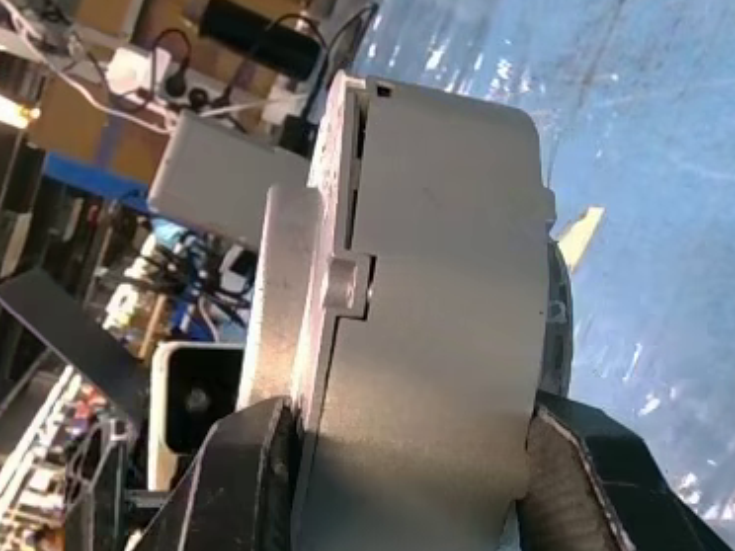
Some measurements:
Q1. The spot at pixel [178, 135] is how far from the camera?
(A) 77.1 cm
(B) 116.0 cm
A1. (A) 77.1 cm

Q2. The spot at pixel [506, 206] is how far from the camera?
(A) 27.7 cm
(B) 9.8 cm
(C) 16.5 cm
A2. (B) 9.8 cm

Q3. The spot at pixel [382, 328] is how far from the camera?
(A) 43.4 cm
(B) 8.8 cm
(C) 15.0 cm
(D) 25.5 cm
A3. (B) 8.8 cm

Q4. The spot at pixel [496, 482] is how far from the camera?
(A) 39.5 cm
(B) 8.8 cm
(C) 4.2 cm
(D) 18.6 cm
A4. (B) 8.8 cm

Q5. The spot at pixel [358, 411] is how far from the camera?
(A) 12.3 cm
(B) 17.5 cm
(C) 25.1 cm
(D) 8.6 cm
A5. (D) 8.6 cm

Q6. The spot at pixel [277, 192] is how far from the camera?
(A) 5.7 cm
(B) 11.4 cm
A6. (B) 11.4 cm

